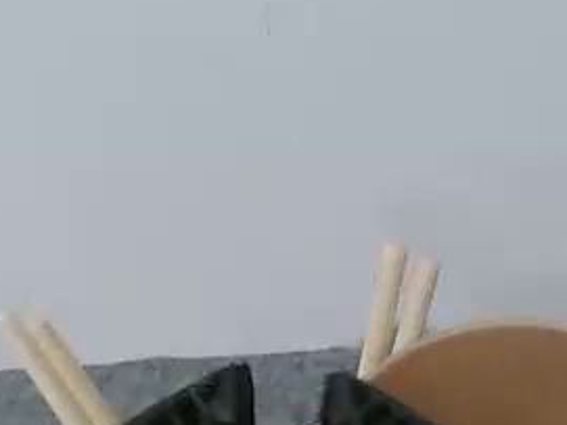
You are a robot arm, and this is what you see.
So how far away from us is pixel [21, 189] in this picture? Measure in cm. Pixel [21, 189] sits about 49.6 cm away.
Seen from the camera, which is farther off, pixel [78, 216] or pixel [438, 187]? Pixel [78, 216] is the farther one.
What's the camera depth reading for pixel [216, 59]? Measure in cm. Roughly 41.3 cm.
